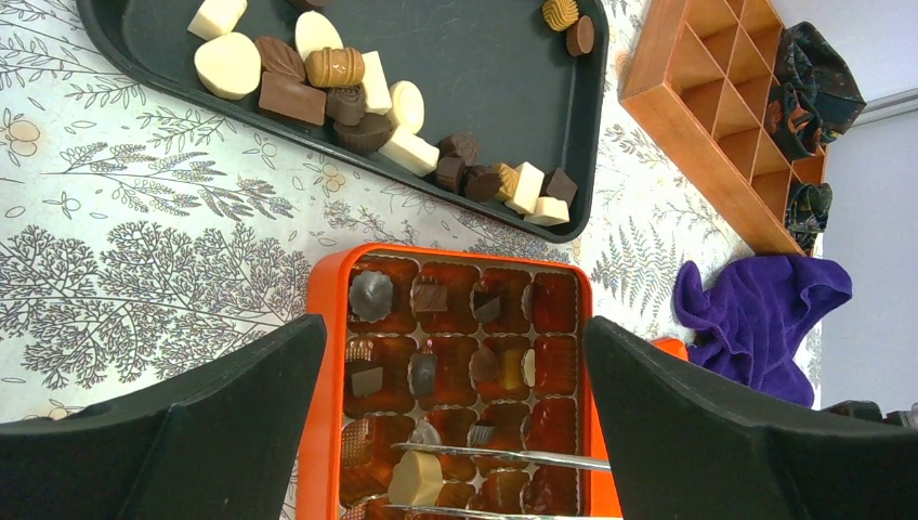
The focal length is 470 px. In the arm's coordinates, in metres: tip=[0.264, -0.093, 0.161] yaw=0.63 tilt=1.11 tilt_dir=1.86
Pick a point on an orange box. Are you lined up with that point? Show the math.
Orange box: at (326, 297)
Going straight down, the gripper lands at: (345, 324)
Gap right in the image: about -0.004 m
Gap up in the image: about 0.013 m
Image right, in the arm's axes = (cos(yaw), sin(yaw)) = (cos(0.63), sin(0.63)) = (0.808, 0.589)
Image up, in the arm's axes = (-sin(yaw), cos(yaw)) = (-0.589, 0.808)
Move = gap right * image right + gap up * image up = -0.004 * (0.808, 0.589) + 0.013 * (-0.589, 0.808) = (-0.011, 0.008) m
New position = tip + move = (0.264, -0.093) + (-0.011, 0.008) = (0.253, -0.085) m
Distance to move = sqrt((-0.011)^2 + 0.008^2) = 0.014 m
Lined up (within 0.02 m)? 0.014 < 0.02, so yes
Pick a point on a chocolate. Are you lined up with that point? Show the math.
Chocolate: at (291, 100)
Going straight down, the gripper lands at: (345, 324)
Gap right in the image: about -0.023 m
Gap up in the image: about 0.124 m
Image right, in the arm's axes = (cos(yaw), sin(yaw)) = (cos(0.63), sin(0.63)) = (0.808, 0.589)
Image up, in the arm's axes = (-sin(yaw), cos(yaw)) = (-0.589, 0.808)
Move = gap right * image right + gap up * image up = -0.023 * (0.808, 0.589) + 0.124 * (-0.589, 0.808) = (-0.092, 0.087) m
New position = tip + move = (0.264, -0.093) + (-0.092, 0.087) = (0.172, -0.006) m
Distance to move = sqrt((-0.092)^2 + 0.087^2) = 0.127 m
Lined up (within 0.02 m)? 0.127 >= 0.02, so no
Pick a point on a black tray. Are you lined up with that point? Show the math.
Black tray: at (476, 49)
Going straight down, the gripper lands at: (345, 324)
Gap right in the image: about 0.116 m
Gap up in the image: about 0.212 m
Image right, in the arm's axes = (cos(yaw), sin(yaw)) = (cos(0.63), sin(0.63)) = (0.808, 0.589)
Image up, in the arm's axes = (-sin(yaw), cos(yaw)) = (-0.589, 0.808)
Move = gap right * image right + gap up * image up = 0.116 * (0.808, 0.589) + 0.212 * (-0.589, 0.808) = (-0.031, 0.240) m
New position = tip + move = (0.264, -0.093) + (-0.031, 0.240) = (0.233, 0.147) m
Distance to move = sqrt((-0.031)^2 + 0.240^2) = 0.242 m
Lined up (within 0.02 m)? 0.242 >= 0.02, so no
